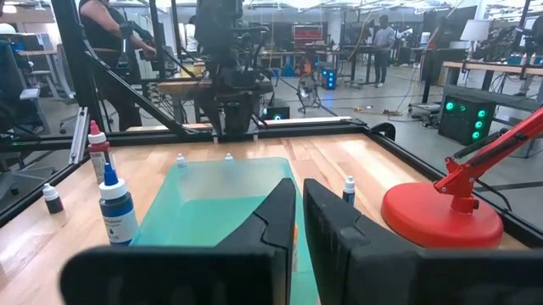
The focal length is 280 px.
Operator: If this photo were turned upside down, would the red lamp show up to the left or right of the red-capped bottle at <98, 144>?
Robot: left
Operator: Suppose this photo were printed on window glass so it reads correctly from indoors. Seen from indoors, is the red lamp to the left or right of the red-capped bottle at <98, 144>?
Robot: right
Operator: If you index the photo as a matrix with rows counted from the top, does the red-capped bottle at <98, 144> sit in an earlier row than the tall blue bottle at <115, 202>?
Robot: yes
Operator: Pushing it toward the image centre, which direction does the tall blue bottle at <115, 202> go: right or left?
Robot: right
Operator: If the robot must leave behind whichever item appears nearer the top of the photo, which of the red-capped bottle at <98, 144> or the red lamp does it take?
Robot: the red lamp
